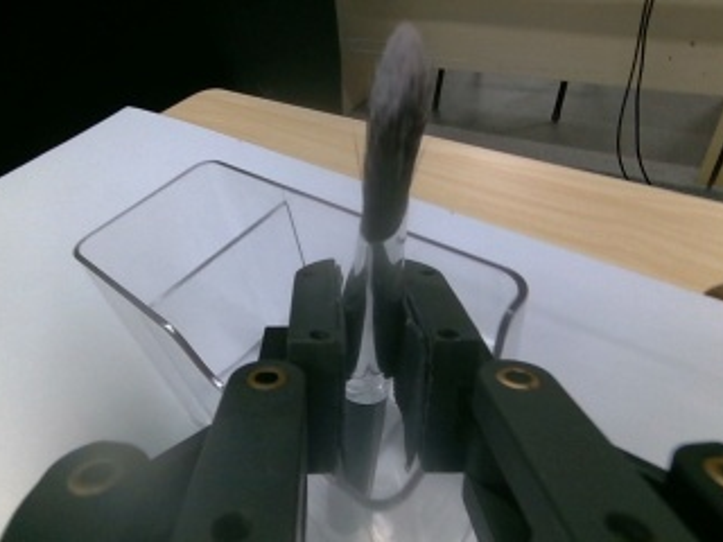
Depth of the makeup brush near (x=385, y=213) from the viewer? Spell it out. Answer: eight centimetres
For this image, determine the depth of the spot at pixel (x=28, y=450). Spell it out. Answer: twenty-one centimetres
I'd like the distance from the camera to the spot at pixel (x=279, y=44). Spell it out. Answer: one hundred seven centimetres
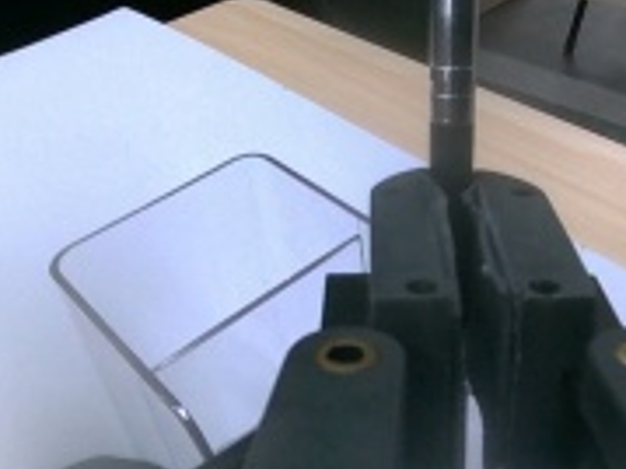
Depth of the organizer near (x=173, y=278) from the viewer? Spell it out. Answer: twenty centimetres
For this image, determine the depth of the slim makeup brush near (x=449, y=33). Spell it out. Answer: ten centimetres
I'd like the distance from the camera to the spot at pixel (x=306, y=302). Spell it out. Answer: eighteen centimetres
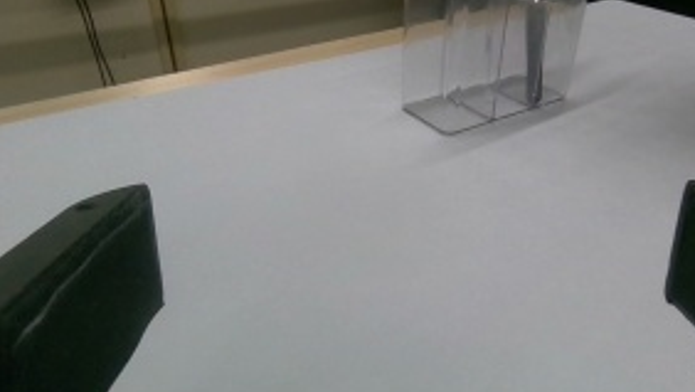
Depth of the organizer near (x=467, y=57) from the viewer? Spell it out. Answer: thirty-four centimetres
For this image, determine the depth of the spot at pixel (x=415, y=329). Spell it out. Answer: twenty-three centimetres
I'd like the distance from the camera to the spot at pixel (x=587, y=225). Spell it out. Answer: twenty-eight centimetres
